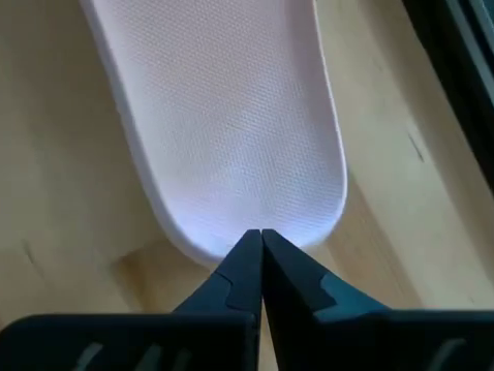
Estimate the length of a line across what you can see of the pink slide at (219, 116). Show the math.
Real span ≈ 8.6 cm
Opposite edges: (127, 135), (331, 95)
Span in pixels = sqrt((331 - 127)^2 + (135 - 95)^2) = 208 px
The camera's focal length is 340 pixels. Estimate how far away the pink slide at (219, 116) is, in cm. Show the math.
Distance from the camera = focal length * real span / span in pixels = 340 * 8.6 / 208 = 14.1 cm
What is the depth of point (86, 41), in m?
0.136
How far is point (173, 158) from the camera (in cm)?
12.9
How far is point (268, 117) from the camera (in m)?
0.138
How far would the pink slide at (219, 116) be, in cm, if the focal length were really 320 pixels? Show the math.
Distance from the camera = focal length * real span / span in pixels = 320 * 8.6 / 208 = 13.2 cm
